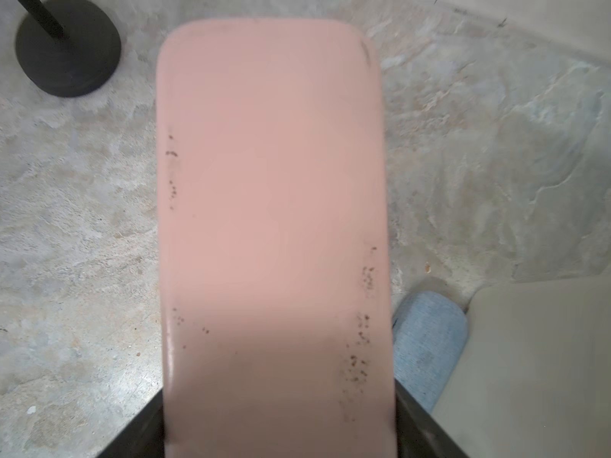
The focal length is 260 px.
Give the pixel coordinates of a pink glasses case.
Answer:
(272, 218)

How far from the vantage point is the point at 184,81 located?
8.3cm

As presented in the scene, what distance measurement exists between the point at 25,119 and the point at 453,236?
523 mm

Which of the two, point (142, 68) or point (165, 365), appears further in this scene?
point (142, 68)

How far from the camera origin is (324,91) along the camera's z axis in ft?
0.295

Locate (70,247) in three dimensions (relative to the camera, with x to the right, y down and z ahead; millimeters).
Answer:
(-264, 20, 261)

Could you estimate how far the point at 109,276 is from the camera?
10.29 inches

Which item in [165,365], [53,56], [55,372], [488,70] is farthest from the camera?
[488,70]

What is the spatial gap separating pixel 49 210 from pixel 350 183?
35.6 centimetres

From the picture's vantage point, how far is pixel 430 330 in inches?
10.21

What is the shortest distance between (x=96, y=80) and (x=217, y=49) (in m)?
0.322

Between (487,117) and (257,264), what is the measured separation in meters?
0.383

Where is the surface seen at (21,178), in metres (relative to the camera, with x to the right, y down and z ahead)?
(-0.330, -0.056, 0.268)

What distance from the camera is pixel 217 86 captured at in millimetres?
84

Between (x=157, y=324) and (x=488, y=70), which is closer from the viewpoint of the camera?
(x=157, y=324)

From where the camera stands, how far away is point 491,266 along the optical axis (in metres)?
0.315

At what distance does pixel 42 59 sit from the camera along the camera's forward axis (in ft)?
0.917

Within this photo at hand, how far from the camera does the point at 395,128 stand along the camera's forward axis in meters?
0.333
